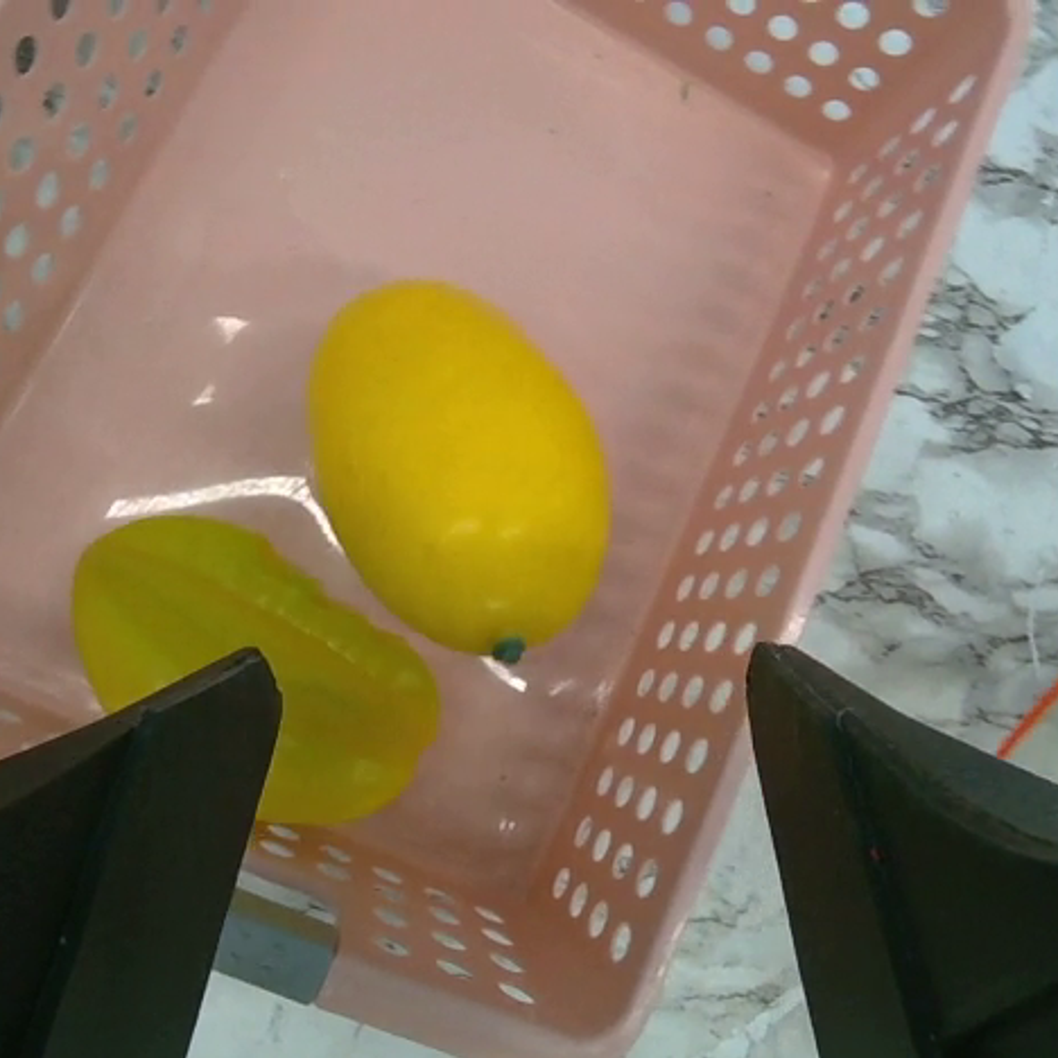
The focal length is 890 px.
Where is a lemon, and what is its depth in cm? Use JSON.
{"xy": [462, 480], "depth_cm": 19.5}
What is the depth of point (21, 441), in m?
0.241
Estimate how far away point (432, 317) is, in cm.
21.2
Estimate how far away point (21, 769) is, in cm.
9.1
